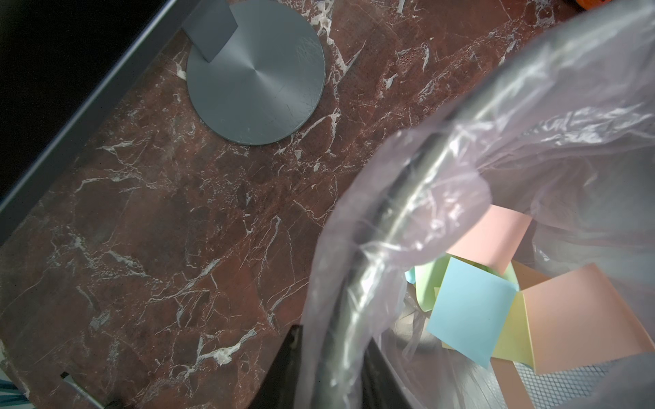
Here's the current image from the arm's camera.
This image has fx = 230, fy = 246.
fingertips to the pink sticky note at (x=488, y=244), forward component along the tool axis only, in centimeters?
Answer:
10.2cm
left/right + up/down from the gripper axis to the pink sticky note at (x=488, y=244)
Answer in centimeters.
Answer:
right 14.2cm, down 3.4cm
